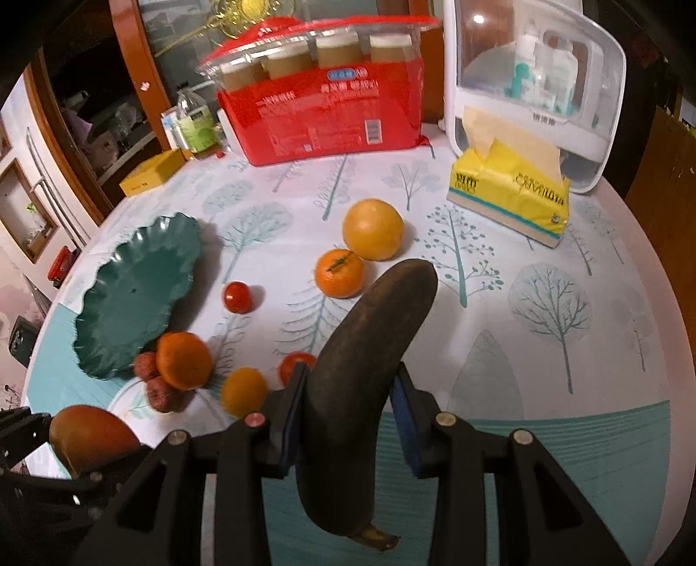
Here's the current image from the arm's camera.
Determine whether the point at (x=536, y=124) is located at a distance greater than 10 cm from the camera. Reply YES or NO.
YES
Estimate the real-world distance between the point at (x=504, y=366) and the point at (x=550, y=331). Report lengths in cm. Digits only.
5.9
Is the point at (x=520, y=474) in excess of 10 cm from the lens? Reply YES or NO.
NO
